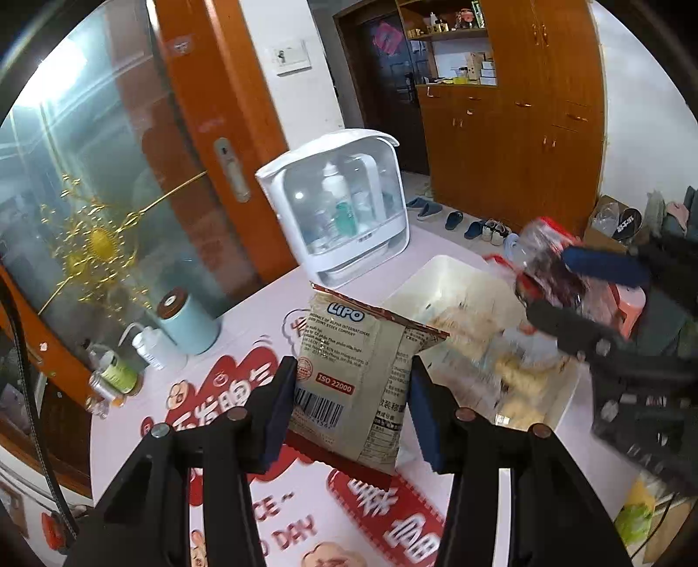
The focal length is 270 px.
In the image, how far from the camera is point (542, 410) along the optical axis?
0.925 ft

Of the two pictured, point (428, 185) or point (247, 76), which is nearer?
point (247, 76)

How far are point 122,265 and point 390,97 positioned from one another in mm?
2968

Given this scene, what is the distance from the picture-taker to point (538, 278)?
11.1 cm

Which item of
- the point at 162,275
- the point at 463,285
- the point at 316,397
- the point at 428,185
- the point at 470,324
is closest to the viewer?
the point at 316,397

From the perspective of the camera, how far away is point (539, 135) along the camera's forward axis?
106.1 cm

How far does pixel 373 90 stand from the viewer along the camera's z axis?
95.08 inches

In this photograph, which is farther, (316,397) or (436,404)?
(316,397)

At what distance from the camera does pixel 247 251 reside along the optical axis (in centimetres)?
62.9

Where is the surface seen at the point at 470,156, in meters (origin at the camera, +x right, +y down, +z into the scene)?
(0.890, -1.001, 1.597)

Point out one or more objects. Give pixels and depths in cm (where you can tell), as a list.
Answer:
- white bin (441, 271): 47.1 cm
- beige LiPO snack packet (358, 367): 10.9 cm
- squeeze bottle (151, 349): 46.9 cm
- teal canister (188, 323): 50.2 cm
- red-and-pink tablecloth (244, 393)

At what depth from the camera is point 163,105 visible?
351 mm

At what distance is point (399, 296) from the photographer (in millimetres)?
432

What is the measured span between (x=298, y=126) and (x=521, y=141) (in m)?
1.481

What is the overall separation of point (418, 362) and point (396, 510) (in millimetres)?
300

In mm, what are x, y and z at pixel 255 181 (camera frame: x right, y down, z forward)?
(-207, -257, 544)

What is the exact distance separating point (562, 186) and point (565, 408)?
1.591 m

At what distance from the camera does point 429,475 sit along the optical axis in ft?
0.950
